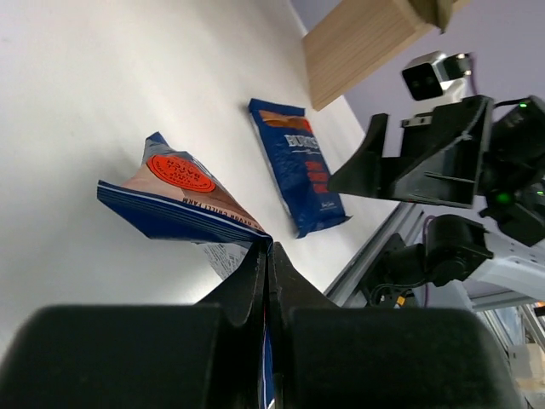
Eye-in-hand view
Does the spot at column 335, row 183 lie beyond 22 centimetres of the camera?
Yes.
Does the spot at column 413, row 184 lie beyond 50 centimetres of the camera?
No.
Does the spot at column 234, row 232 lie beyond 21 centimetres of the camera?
No.
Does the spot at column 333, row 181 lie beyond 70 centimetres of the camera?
No.
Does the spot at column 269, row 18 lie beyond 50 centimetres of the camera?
Yes.
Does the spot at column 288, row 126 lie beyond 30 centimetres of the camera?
Yes.
